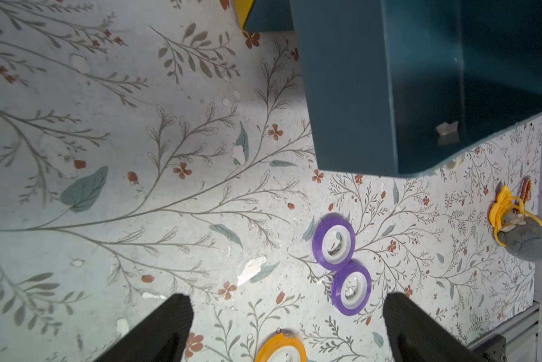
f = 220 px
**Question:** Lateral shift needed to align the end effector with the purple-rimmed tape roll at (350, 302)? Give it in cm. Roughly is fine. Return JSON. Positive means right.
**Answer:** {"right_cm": 7}

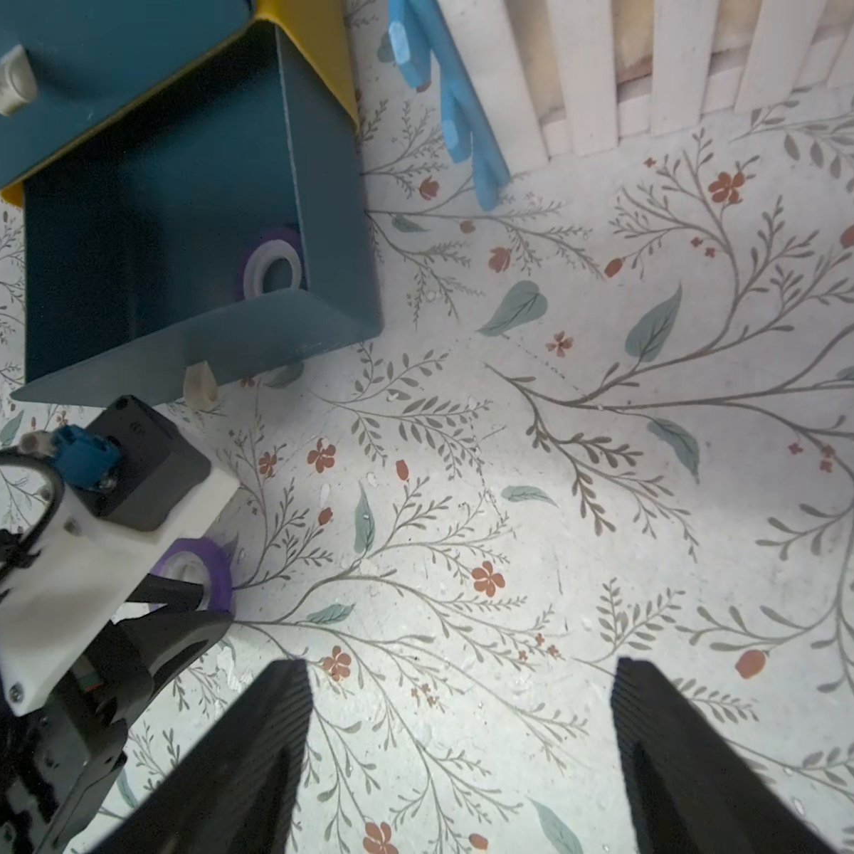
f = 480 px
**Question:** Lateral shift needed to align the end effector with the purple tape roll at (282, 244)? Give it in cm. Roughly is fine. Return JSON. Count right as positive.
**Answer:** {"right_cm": -10}

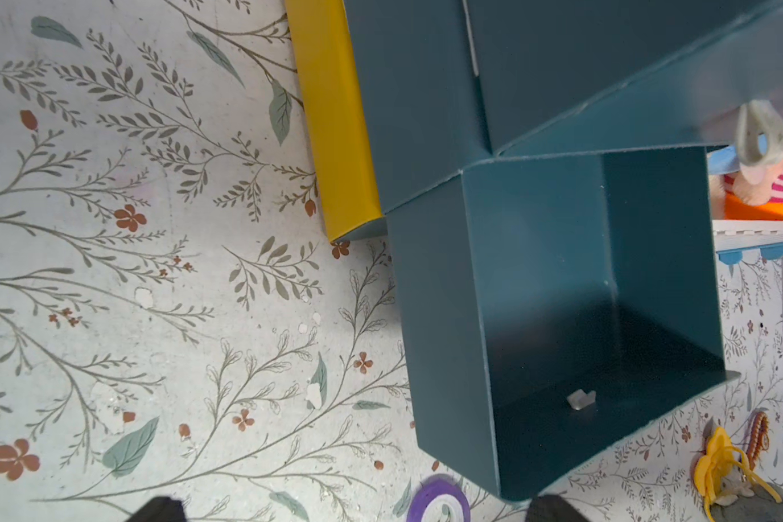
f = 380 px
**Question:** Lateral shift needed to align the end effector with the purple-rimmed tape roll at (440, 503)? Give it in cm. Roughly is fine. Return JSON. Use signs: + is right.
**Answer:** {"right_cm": 6}

